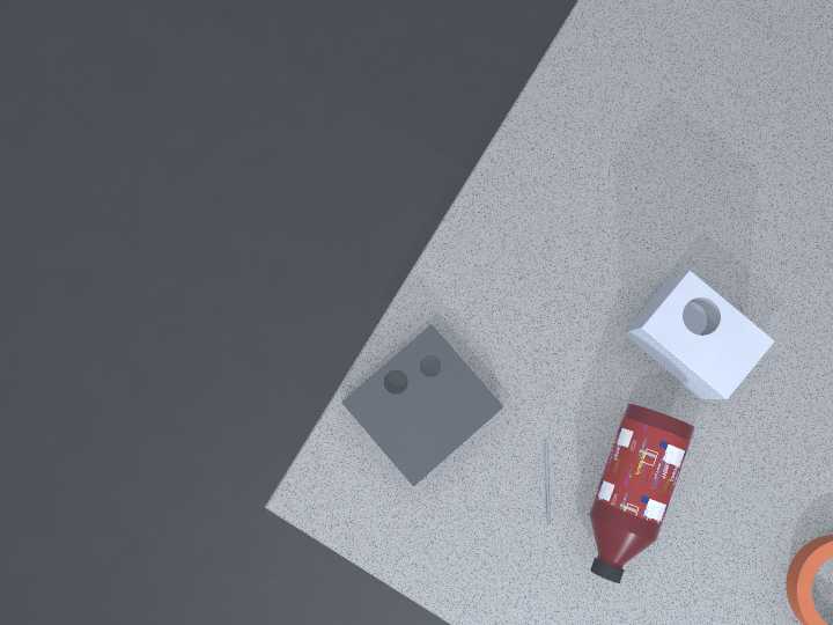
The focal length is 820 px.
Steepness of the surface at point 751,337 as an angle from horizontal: 0 deg
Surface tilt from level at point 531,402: 0 deg
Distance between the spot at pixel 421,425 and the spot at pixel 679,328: 27 centimeters
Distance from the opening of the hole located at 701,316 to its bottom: 4 centimeters
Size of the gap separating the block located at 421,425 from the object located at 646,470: 11 centimeters
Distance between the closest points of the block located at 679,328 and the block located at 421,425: 15 centimeters
